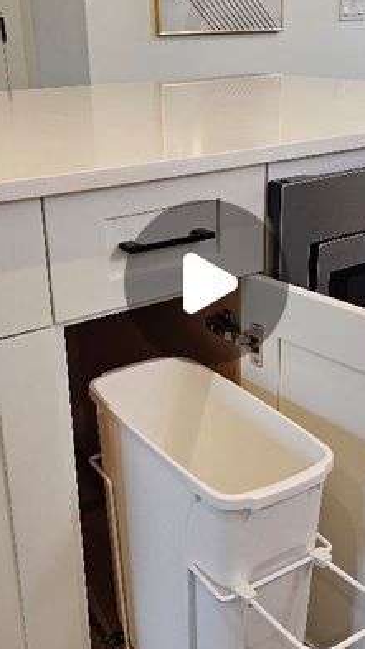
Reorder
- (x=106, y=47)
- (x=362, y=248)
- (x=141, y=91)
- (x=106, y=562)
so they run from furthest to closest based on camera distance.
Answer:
(x=106, y=47) > (x=141, y=91) > (x=106, y=562) > (x=362, y=248)

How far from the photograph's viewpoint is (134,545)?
0.97 meters

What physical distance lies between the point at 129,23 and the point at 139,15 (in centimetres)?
5

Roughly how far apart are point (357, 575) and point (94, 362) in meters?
0.73

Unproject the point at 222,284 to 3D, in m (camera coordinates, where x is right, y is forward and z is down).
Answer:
(0.06, 0.96, -0.06)

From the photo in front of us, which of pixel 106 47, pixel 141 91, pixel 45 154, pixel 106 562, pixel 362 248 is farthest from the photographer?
pixel 106 47

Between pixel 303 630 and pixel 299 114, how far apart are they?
786 mm

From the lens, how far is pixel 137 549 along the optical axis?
0.96m

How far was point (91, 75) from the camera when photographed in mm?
2474

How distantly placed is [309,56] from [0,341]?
8.91 ft

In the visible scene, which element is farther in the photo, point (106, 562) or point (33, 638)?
point (106, 562)

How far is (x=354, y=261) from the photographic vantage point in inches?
39.4

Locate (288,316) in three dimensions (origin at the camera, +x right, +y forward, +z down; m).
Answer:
(0.14, 0.93, -0.01)

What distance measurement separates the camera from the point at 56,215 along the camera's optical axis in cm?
76

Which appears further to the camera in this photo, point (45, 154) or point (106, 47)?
point (106, 47)

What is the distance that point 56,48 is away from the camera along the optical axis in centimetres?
266

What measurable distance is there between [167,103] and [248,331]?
559 millimetres

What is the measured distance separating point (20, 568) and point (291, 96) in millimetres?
1023

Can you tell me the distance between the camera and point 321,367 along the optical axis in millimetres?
909

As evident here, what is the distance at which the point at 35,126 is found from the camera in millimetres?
1064

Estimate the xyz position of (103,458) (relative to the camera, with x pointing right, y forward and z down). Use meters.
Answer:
(-0.11, 1.00, 0.19)

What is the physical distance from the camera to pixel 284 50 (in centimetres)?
297
